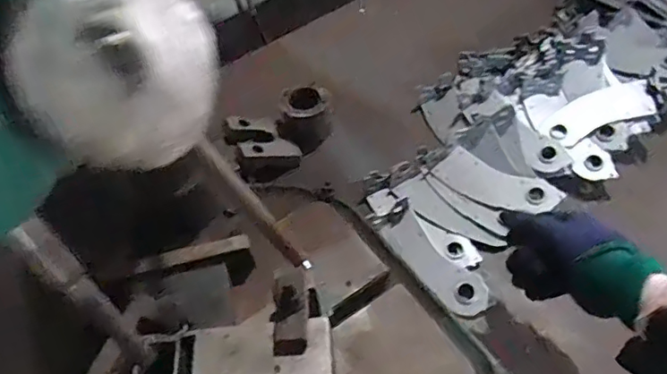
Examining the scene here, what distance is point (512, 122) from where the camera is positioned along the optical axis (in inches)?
30.80

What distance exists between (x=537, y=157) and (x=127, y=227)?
1.787 ft

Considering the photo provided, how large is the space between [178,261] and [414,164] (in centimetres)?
36.2

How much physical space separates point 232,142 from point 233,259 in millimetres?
233

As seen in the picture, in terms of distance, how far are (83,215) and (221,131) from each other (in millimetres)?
264

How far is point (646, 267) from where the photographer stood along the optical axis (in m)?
0.470

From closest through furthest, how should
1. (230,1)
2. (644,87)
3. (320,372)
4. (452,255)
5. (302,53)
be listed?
(320,372) → (452,255) → (644,87) → (302,53) → (230,1)

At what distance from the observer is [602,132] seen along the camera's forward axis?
75.7cm

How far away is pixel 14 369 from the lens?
2.222 feet

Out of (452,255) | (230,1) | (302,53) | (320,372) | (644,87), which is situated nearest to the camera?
(320,372)

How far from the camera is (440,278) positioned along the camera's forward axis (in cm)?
69.2

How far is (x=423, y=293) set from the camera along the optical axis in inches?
24.57

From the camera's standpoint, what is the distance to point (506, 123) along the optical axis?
781 millimetres

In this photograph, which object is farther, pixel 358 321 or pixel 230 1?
pixel 230 1

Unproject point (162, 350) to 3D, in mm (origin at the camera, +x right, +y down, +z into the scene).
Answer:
(-159, 152, 511)

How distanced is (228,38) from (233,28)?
0.093 feet

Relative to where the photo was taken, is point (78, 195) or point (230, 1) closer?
point (78, 195)

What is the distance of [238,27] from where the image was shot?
1390mm

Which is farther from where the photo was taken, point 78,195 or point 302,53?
point 302,53

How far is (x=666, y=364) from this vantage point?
0.444 meters

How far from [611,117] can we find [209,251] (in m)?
0.571

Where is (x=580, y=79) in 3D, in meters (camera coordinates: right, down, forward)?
(0.372, -0.163, 0.817)

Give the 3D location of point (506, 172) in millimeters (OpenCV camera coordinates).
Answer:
(244, -21, 767)
